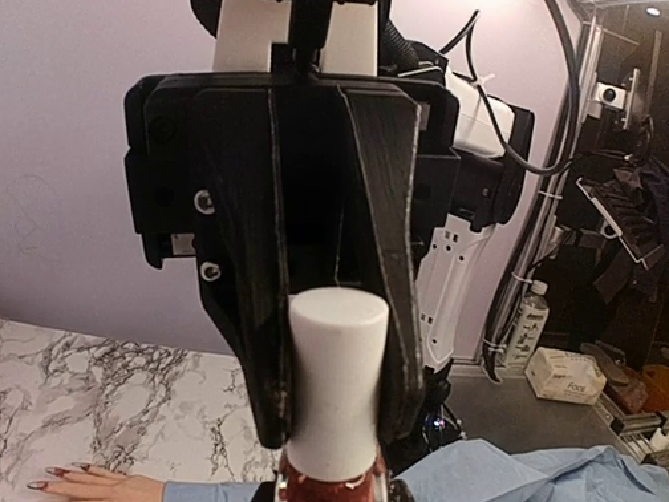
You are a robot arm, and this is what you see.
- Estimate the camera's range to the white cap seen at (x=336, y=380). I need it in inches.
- 2.6 in
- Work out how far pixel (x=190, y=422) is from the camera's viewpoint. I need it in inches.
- 21.4 in
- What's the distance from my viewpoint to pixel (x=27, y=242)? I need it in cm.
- 63.9 cm
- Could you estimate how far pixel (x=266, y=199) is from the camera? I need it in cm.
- 8.3 cm
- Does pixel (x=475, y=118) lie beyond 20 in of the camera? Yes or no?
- no
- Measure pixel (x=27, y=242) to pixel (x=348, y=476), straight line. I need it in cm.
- 77.6 cm
